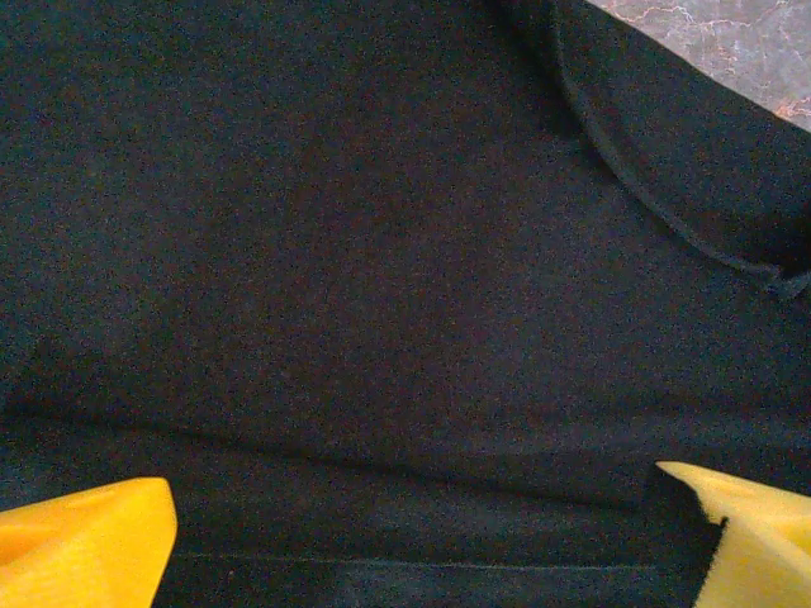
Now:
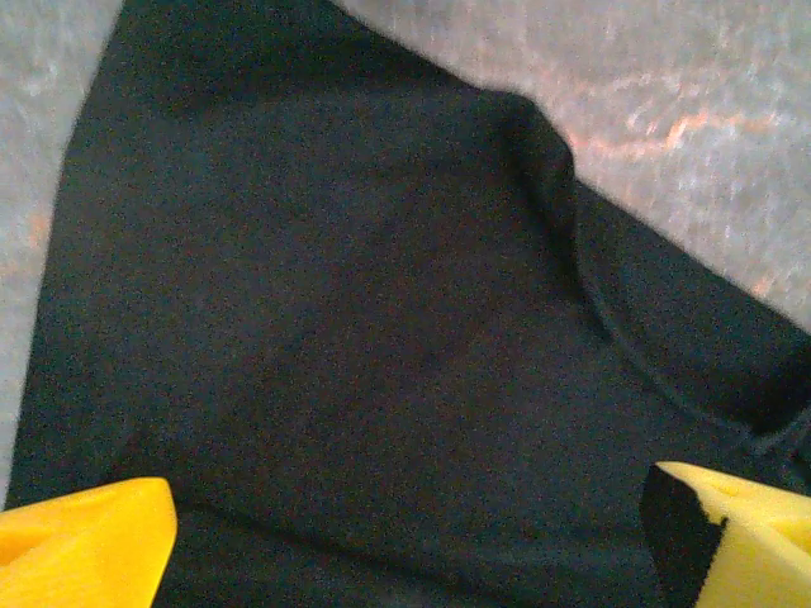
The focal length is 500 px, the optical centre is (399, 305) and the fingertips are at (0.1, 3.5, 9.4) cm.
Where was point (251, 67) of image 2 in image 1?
out of view
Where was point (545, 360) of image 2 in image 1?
[537, 208]
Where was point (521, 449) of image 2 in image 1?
[520, 320]
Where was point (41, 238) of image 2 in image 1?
out of view
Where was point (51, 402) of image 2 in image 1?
out of view
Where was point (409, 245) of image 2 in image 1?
[349, 76]
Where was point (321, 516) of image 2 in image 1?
[292, 421]
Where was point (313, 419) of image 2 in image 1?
[266, 308]
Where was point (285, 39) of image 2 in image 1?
out of view
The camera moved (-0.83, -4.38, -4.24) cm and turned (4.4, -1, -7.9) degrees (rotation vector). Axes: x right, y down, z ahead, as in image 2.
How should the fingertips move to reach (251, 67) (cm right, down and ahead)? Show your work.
Match in image 1: out of view, so can't triangulate
Depth ≈ 21.2 cm
Right of the camera = (x - centre x) · depth / focal length = (251 - 399) · 21.2 / 500 = -6.3 cm
Down from the camera = (y - centre y) · depth / focal length = (67 - 305) · 21.2 / 500 = -10.1 cm
From the fingertips = (right, down, depth) - fingertips = (-6.3, -10.1, 21.2) - (0.1, 3.5, 9.4) = (-6.4, -13.6, 11.8) cm
Is that point where the fingertips would close? no
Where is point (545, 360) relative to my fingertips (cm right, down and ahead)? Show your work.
Match in image 1: (537, 208)
Lens distortion: small
Corrected for the turn = (537, 208) rotated by (-4.4, 1, 7.9) degrees = (554, 267)
Parallax in y = 267 - 360 = -93 px
Pixels from centre = 267 - 305 = -38 px
Depth = (focal length · move down - pixels from centre · move ahead) / parallax = (500 · (-4.38) - (-38) · (-4.24)) / (-93) = (-2190 - 161.12) / (-93) = -2351.12 / (-93) = 25.3 cm
Right of the camera = (x - centre x) · depth / focal length = (545 - 399) · 25.3 / 500 = 7.4 cm
Down from the camera = (y - centre y) · depth / focal length = (360 - 305) · 25.3 / 500 = 2.8 cm
From the fingertips = (right, down, depth) - fingertips = (7.4, 2.8, 25.3) - (0.1, 3.5, 9.4) = (7.3, -0.7, 15.9) cm
Is that point where the fingertips would close? no
